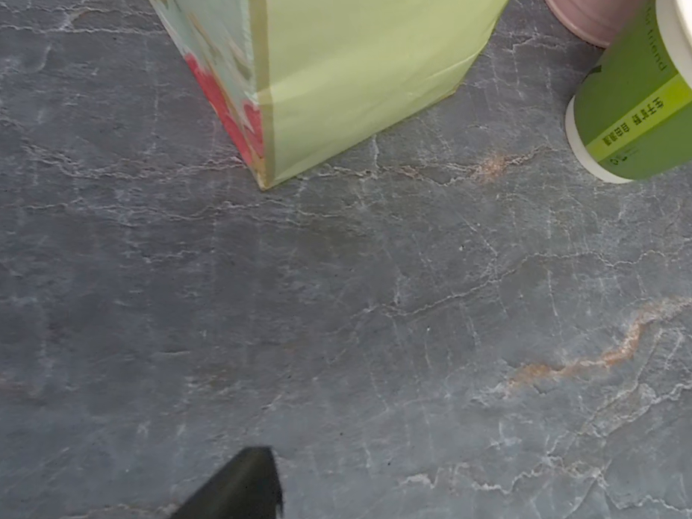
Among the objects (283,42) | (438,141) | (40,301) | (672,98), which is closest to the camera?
(283,42)

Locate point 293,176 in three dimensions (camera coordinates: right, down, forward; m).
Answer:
(-0.021, -0.036, 0.243)

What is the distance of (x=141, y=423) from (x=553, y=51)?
0.867 feet

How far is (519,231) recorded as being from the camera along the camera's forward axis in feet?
0.818

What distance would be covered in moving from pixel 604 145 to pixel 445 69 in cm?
10.1

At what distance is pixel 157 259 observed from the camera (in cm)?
23.0

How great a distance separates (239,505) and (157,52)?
0.680 ft

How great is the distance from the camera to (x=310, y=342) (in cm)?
22.9

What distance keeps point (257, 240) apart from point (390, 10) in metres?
0.119

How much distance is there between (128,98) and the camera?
24.2 cm

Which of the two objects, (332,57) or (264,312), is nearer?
(332,57)

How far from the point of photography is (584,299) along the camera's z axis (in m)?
0.246

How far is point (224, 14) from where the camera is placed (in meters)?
0.133

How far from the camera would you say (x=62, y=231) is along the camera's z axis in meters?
0.229

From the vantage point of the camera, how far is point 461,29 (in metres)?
0.175

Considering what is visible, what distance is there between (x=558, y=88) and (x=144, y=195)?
0.216 meters

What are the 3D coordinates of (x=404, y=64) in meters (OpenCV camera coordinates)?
(0.021, -0.066, 0.178)

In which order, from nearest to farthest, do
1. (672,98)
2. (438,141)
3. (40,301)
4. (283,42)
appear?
(283,42), (672,98), (40,301), (438,141)

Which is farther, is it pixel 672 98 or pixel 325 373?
pixel 325 373

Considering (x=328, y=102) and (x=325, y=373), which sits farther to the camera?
(x=325, y=373)

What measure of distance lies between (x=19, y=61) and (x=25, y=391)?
121 millimetres

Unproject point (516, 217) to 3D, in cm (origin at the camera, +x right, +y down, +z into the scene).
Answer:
(8.8, -2.0, 25.0)

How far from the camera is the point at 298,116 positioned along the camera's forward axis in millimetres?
180
